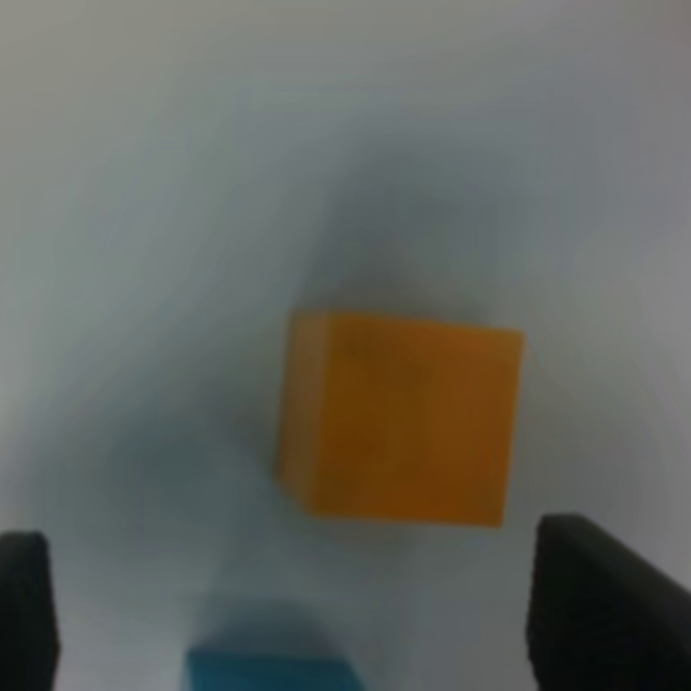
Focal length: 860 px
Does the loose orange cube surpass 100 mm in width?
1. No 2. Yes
1.
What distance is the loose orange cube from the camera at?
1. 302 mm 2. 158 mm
2.
